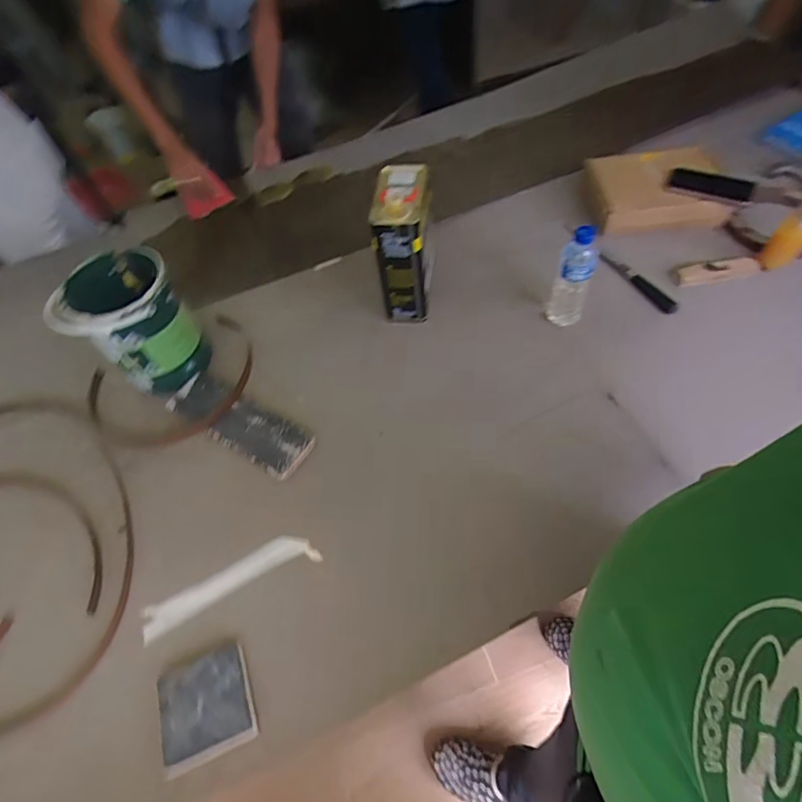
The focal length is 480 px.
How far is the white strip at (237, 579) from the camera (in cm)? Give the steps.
Opposite edges: (142, 626), (310, 543)
Actual size ≈ 28.5 cm
Apparent size = sqrt((310 - 142)^2 + (626 - 543)^2) = 187 px
Depth = focal length * actual size / apparent size = 480 * 28.5 / 187 = 73.2 cm
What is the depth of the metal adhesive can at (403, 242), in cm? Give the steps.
Opposite edges: (400, 164), (398, 322)
Actual size ≈ 30.5 cm
Apparent size = sqrt((400 - 398)^2 + (322 - 164)^2) = 158 px
Depth = focal length * actual size / apparent size = 480 * 30.5 / 158 = 92.7 cm
